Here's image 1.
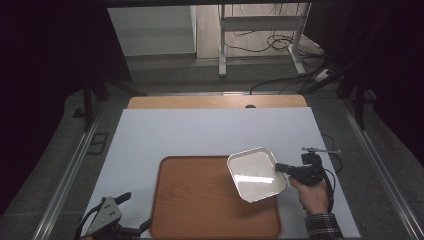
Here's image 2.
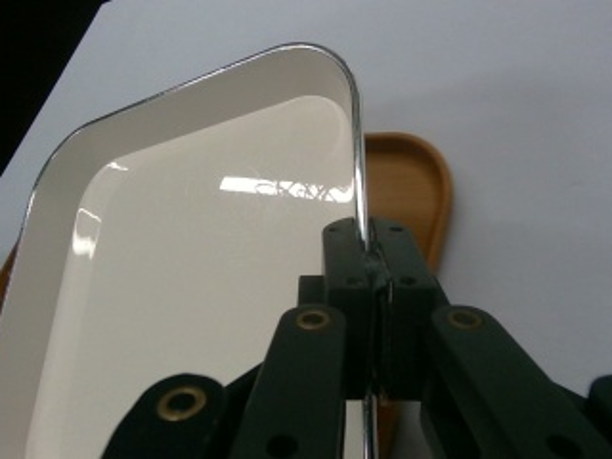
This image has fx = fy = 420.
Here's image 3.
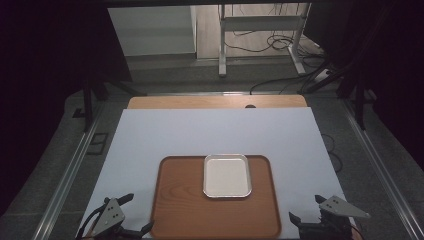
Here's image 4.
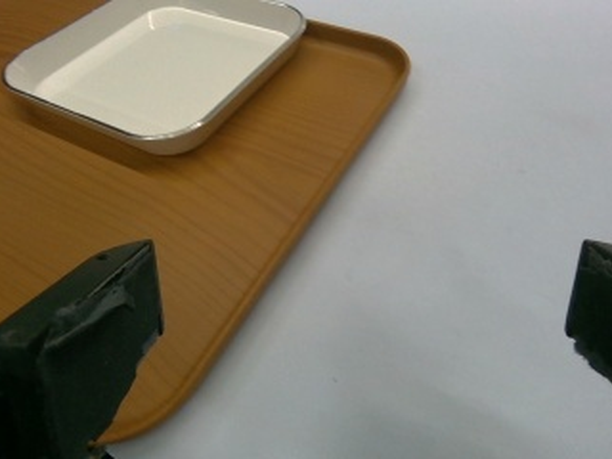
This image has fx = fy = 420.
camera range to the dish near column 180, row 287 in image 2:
174 mm
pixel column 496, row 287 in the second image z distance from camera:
146 mm
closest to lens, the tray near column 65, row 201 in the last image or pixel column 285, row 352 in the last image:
pixel column 285, row 352 in the last image
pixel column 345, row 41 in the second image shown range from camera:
250 mm
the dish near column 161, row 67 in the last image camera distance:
283 mm
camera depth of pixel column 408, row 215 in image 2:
175 mm
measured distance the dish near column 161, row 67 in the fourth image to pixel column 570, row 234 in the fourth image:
264 mm
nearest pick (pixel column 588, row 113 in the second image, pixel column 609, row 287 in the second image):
pixel column 609, row 287 in the second image
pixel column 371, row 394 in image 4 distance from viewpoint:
153 mm
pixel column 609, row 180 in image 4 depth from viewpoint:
202 mm
